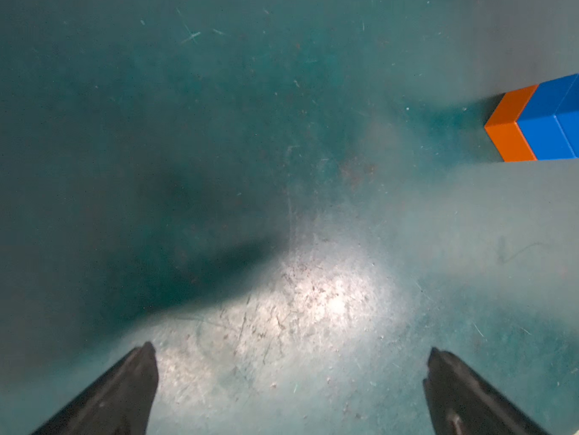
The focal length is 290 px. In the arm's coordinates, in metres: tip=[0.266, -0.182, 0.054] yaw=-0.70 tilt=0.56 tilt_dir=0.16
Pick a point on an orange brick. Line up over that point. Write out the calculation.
Orange brick: pixel (504, 132)
Going straight down, the gripper lands at: (258, 316)
Error right in the image ~ 0.150 m
Error up in the image ~ 0.089 m
Image right, in the arm's axes = (cos(yaw), sin(yaw)) = (cos(-0.70), sin(-0.70)) = (0.765, -0.644)
Image up, in the arm's axes = (-sin(yaw), cos(yaw)) = (0.644, 0.765)
Move = error right * image right + error up * image up = 0.150 * (0.765, -0.644) + 0.089 * (0.644, 0.765) = (0.172, -0.029) m
New position = tip + move = (0.266, -0.182) + (0.172, -0.029) = (0.438, -0.211) m
Length of the move = sqrt(0.172**2 + (-0.029)**2) = 0.174 m
Lined up already (within 0.02 m)? 0.174 >= 0.02, so no
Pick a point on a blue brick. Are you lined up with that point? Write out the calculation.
Blue brick: pixel (538, 123)
Going straight down, the gripper lands at: (258, 316)
Error right in the image ~ 0.147 m
Error up in the image ~ 0.089 m
Image right, in the arm's axes = (cos(yaw), sin(yaw)) = (cos(-0.70), sin(-0.70)) = (0.765, -0.644)
Image up, in the arm's axes = (-sin(yaw), cos(yaw)) = (0.644, 0.765)
Move = error right * image right + error up * image up = 0.147 * (0.765, -0.644) + 0.089 * (0.644, 0.765) = (0.170, -0.027) m
New position = tip + move = (0.266, -0.182) + (0.170, -0.027) = (0.436, -0.209) m
Length of the move = sqrt(0.170**2 + (-0.027)**2) = 0.172 m
Lined up (within 0.02 m)? 0.172 >= 0.02, so no
